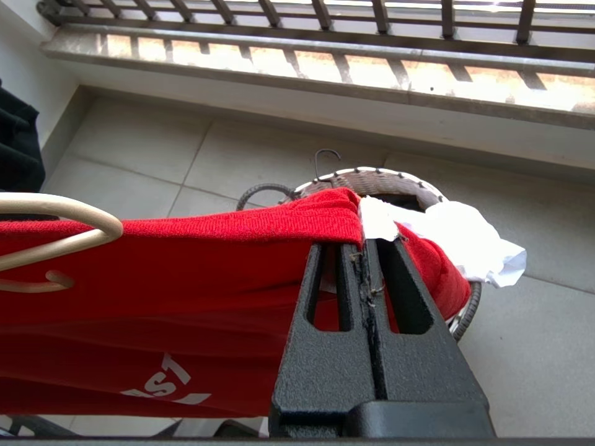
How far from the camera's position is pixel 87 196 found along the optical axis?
1439 millimetres

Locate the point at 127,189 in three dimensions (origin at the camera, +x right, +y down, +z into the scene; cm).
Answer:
(-56.4, -11.1, 137.8)

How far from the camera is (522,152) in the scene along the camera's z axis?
836mm

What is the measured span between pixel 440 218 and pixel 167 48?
0.889 meters

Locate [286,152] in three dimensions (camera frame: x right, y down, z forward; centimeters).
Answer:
(-3.1, -21.0, 119.3)

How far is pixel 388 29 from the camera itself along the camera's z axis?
0.781m

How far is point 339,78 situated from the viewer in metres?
0.857

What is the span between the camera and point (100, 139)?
151.4 cm

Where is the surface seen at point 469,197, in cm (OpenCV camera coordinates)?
(41.8, -6.1, 95.0)

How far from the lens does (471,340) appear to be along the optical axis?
2.790 feet

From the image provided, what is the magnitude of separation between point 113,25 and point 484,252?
1.154 m

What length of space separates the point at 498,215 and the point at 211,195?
0.803m

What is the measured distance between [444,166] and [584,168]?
11.91 inches

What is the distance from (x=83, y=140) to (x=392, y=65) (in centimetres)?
123.5

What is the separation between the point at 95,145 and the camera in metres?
1.512

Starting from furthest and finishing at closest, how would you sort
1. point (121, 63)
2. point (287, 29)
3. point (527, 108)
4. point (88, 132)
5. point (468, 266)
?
point (88, 132)
point (121, 63)
point (287, 29)
point (527, 108)
point (468, 266)

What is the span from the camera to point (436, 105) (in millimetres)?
788

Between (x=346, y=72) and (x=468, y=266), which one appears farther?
(x=346, y=72)

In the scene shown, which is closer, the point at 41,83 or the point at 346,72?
the point at 346,72

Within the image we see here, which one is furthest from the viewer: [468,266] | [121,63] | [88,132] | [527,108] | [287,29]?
[88,132]

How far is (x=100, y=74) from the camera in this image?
4.468 ft

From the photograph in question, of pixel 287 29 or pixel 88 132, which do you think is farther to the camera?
pixel 88 132

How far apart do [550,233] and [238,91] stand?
0.849 meters
